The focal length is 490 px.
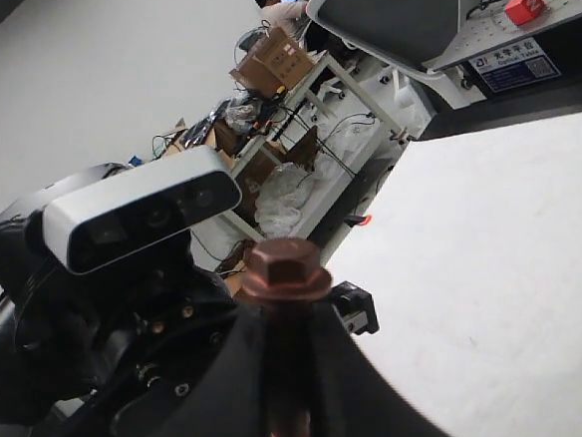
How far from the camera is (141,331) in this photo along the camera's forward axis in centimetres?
20.4

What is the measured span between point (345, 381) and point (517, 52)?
73.7 cm

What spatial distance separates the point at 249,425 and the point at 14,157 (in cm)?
407.5

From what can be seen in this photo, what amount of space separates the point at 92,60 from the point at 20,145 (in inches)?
32.74

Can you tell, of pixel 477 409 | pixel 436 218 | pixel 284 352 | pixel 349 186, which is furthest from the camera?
pixel 349 186

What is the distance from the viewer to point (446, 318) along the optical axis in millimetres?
492

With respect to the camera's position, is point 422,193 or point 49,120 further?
point 49,120

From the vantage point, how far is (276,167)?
9.314 ft

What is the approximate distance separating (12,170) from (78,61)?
37.38 inches

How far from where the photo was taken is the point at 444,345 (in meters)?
0.469

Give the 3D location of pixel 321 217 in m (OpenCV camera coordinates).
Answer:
(0.165, -0.008, 2.659)

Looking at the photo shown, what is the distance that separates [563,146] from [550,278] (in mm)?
188

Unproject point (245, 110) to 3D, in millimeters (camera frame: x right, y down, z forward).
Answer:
(-242, -578, 2589)

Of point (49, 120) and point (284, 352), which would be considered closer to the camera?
point (284, 352)

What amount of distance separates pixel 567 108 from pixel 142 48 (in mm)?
3778

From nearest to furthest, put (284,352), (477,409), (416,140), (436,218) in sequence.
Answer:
(284,352) → (477,409) → (436,218) → (416,140)

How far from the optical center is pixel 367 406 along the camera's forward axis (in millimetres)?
80

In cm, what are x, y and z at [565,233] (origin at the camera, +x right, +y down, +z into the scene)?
(25.1, 1.4, 45.6)

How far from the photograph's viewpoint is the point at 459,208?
608 mm

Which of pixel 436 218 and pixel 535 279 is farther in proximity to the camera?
pixel 436 218

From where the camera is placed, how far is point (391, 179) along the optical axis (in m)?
0.804

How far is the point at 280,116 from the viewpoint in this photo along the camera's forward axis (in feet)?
8.370

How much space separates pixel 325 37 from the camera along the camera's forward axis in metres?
3.458
